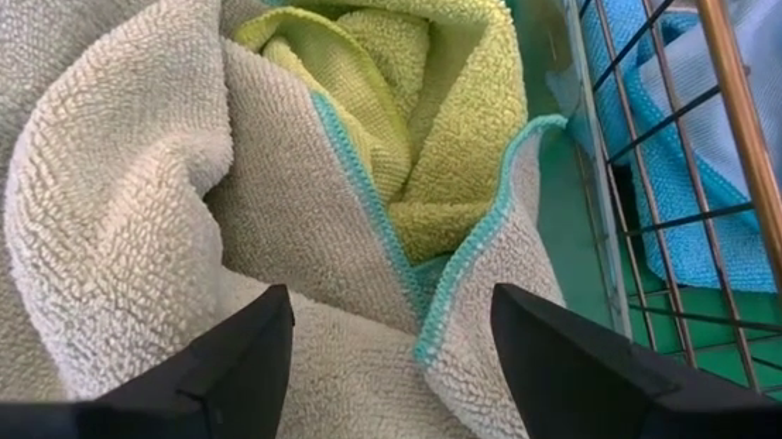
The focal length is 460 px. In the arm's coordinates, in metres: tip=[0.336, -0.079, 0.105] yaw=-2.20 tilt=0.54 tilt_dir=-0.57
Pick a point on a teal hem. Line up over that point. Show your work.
Teal hem: pixel (429, 340)
Spot straight below the gripper: (382, 316)
Gap right in the picture ≈ 0.012 m
Gap up in the picture ≈ -0.008 m
Picture right, in the arm's axes = (cos(yaw), sin(yaw)) = (cos(-2.20), sin(-2.20)) = (-0.589, -0.808)
Picture up, in the arm's axes = (-sin(yaw), cos(yaw)) = (0.808, -0.589)
Move = gap right * picture right + gap up * picture up = 0.012 * (-0.589, -0.808) + (-0.008) * (0.808, -0.589) = (-0.014, -0.005) m
Target = tip + move = (0.336, -0.079) + (-0.014, -0.005) = (0.322, -0.084) m
Distance to move = sqrt((-0.014)^2 + (-0.005)^2) = 0.015 m
Lined up to begin with (within 0.02 m)? 0.015 < 0.02, so yes
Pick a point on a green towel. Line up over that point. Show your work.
Green towel: pixel (411, 59)
Spot straight below the gripper: (382, 316)
Gap right in the picture ≈ 0.014 m
Gap up in the picture ≈ 0.104 m
Picture right, in the arm's axes = (cos(yaw), sin(yaw)) = (cos(-2.20), sin(-2.20)) = (-0.589, -0.808)
Picture up, in the arm's axes = (-sin(yaw), cos(yaw)) = (0.808, -0.589)
Move = gap right * picture right + gap up * picture up = 0.014 * (-0.589, -0.808) + 0.104 * (0.808, -0.589) = (0.076, -0.073) m
Target = tip + move = (0.336, -0.079) + (0.076, -0.073) = (0.412, -0.152) m
Distance to move = sqrt(0.076^2 + (-0.073)^2) = 0.105 m
Lined up to begin with (within 0.02 m)? 0.105 >= 0.02, so no
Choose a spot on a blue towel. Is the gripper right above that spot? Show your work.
Blue towel: pixel (775, 58)
Spot straight below the gripper: (382, 316)
Gap right in the picture ≈ 0.147 m
Gap up in the picture ≈ 0.095 m
Picture right, in the arm's axes = (cos(yaw), sin(yaw)) = (cos(-2.20), sin(-2.20)) = (-0.589, -0.808)
Picture up, in the arm's axes = (-sin(yaw), cos(yaw)) = (0.808, -0.589)
Move = gap right * picture right + gap up * picture up = 0.147 * (-0.589, -0.808) + 0.095 * (0.808, -0.589) = (-0.010, -0.175) m
Target = tip + move = (0.336, -0.079) + (-0.010, -0.175) = (0.326, -0.254) m
Distance to move = sqrt((-0.010)^2 + (-0.175)^2) = 0.175 m
Lined up (within 0.02 m)? 0.175 >= 0.02, so no
